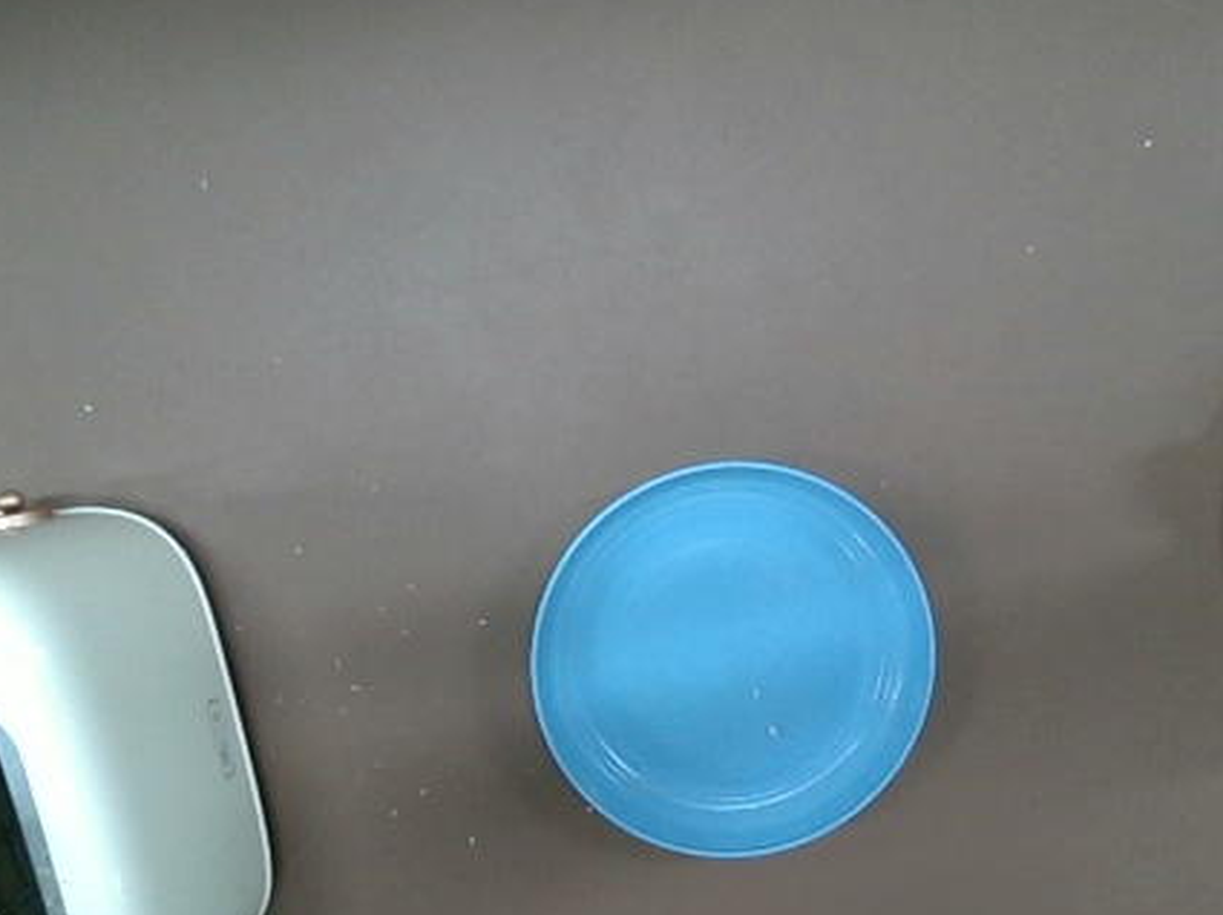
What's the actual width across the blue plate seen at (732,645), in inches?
7.8 inches.
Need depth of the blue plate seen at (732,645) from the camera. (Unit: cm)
55.9 centimeters.
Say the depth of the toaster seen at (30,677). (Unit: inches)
15.5 inches.
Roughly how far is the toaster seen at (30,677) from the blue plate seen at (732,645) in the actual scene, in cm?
31.1 centimeters.
